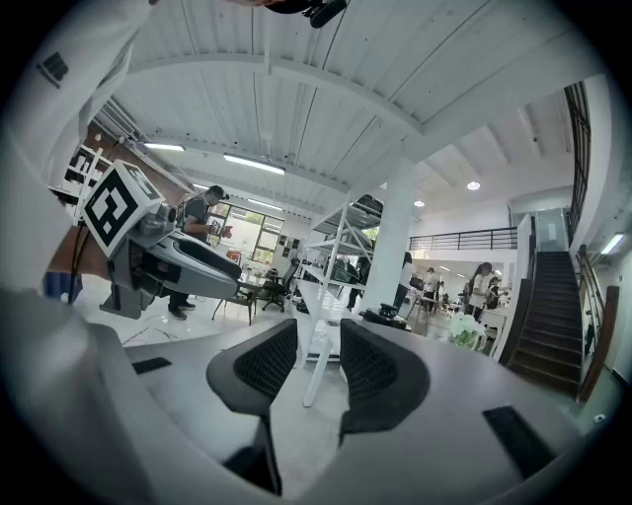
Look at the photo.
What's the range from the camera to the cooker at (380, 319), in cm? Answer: around 71 centimetres
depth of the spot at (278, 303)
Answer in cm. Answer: around 297 centimetres
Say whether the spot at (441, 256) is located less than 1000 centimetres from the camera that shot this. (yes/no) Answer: yes
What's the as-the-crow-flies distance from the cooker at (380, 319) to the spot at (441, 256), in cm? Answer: around 715 centimetres
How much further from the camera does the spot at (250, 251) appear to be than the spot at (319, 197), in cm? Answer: around 98 centimetres
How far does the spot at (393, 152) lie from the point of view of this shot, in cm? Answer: around 170 centimetres
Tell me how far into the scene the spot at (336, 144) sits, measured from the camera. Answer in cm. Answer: around 200 centimetres
